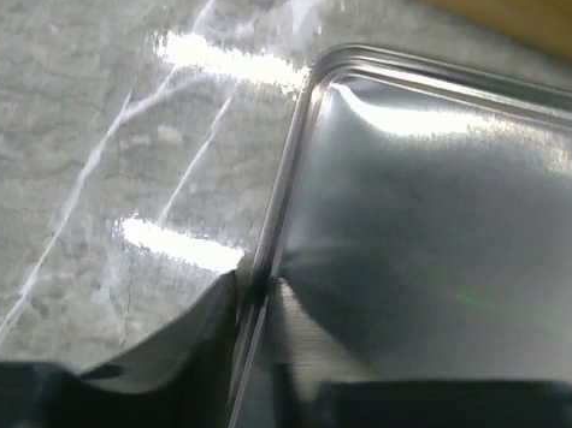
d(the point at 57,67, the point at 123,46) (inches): 1.0
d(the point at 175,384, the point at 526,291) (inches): 4.6
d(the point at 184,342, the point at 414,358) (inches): 3.5
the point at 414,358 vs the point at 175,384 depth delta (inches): 3.3
